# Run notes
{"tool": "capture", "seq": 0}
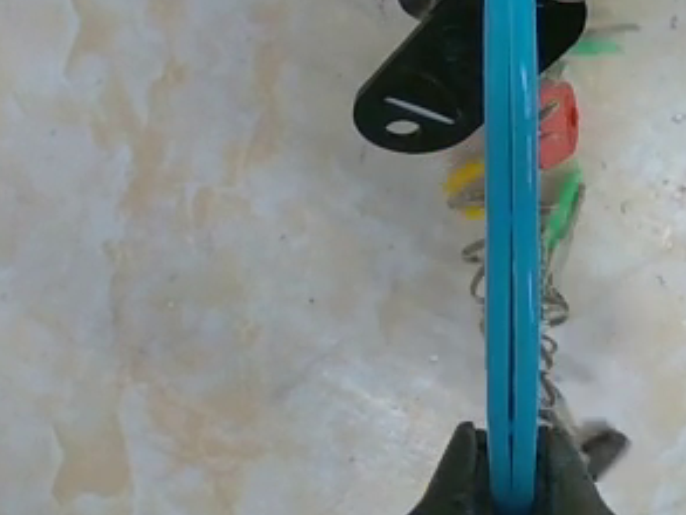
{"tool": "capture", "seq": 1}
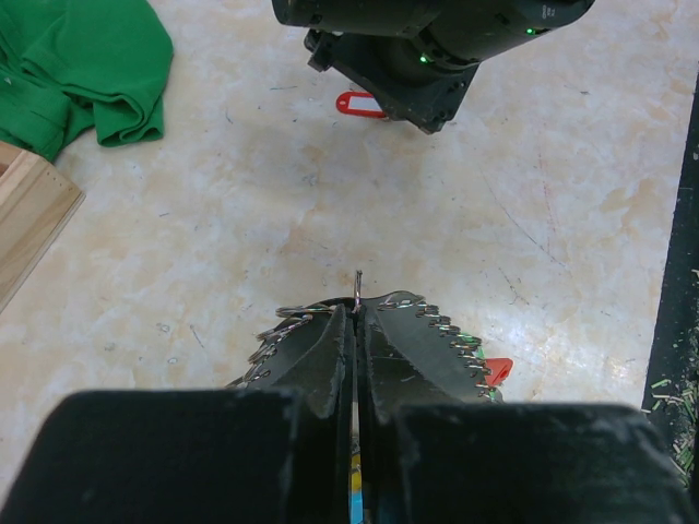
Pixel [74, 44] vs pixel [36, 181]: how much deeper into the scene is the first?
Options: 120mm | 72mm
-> 72mm
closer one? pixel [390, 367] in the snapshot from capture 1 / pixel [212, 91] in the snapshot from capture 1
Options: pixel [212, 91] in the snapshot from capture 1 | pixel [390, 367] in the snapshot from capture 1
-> pixel [390, 367] in the snapshot from capture 1
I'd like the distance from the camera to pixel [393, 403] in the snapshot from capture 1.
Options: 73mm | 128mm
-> 73mm
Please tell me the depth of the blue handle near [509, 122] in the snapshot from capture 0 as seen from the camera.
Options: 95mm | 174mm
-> 95mm
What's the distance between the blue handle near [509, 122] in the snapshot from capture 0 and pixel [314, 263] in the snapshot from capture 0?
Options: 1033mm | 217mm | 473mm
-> 217mm
